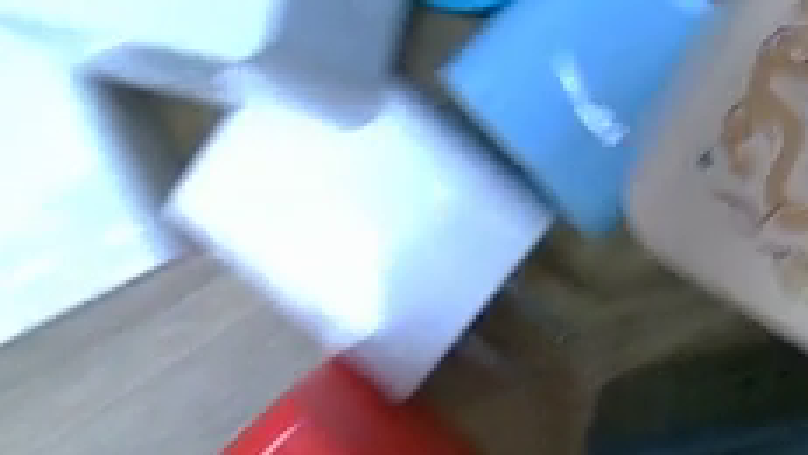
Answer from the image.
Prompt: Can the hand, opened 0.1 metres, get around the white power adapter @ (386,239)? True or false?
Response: true

